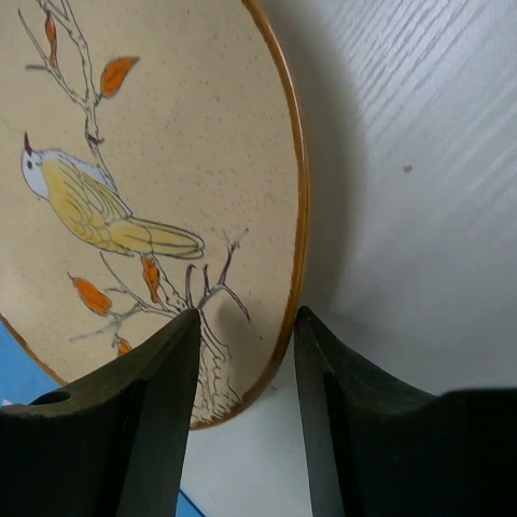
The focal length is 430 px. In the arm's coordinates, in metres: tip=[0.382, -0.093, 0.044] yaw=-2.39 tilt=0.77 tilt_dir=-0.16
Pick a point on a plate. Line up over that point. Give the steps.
Plate: at (130, 162)
Where the gripper would land: (252, 312)
Offset right in the image ≈ -0.053 m
Offset up in the image ≈ 0.051 m
Image right, in the arm's axes = (cos(yaw), sin(yaw)) = (cos(-2.39), sin(-2.39)) = (-0.731, -0.683)
Image up, in the arm's axes = (-sin(yaw), cos(yaw)) = (0.683, -0.731)
Move = offset right × image right + offset up × image up = -0.053 × (-0.731, -0.683) + 0.051 × (0.683, -0.731) = (0.074, -0.001) m
Target = tip + move = (0.382, -0.093) + (0.074, -0.001) = (0.456, -0.094) m
Distance to move = √(0.074² + (-0.001)²) = 0.074 m
Lined up before the move (within 0.02 m)? 0.074 ≥ 0.02, so no
